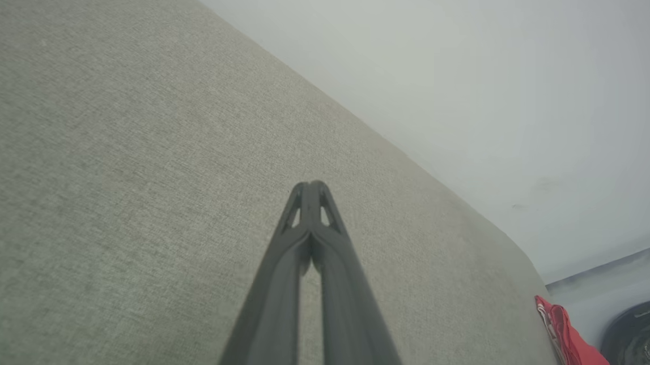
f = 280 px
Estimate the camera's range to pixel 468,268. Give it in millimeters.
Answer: The depth is 380 mm.
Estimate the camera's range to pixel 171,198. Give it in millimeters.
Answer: The depth is 182 mm.
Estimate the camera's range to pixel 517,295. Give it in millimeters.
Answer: The depth is 444 mm.
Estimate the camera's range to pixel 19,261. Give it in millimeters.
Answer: The depth is 124 mm.
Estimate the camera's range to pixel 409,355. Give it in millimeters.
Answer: The depth is 238 mm.
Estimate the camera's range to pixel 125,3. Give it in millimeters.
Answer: The depth is 264 mm.
